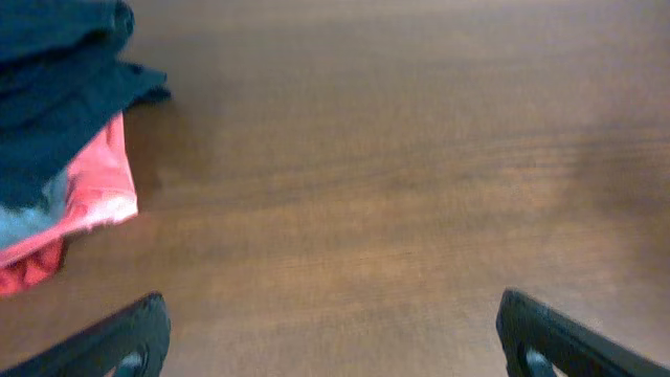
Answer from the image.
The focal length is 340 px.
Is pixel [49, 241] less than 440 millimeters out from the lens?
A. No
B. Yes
B
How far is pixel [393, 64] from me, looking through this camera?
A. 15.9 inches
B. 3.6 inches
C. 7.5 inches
A
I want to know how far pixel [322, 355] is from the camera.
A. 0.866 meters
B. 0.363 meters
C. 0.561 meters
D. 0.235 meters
D
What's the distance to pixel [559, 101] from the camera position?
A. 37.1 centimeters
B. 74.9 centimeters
A
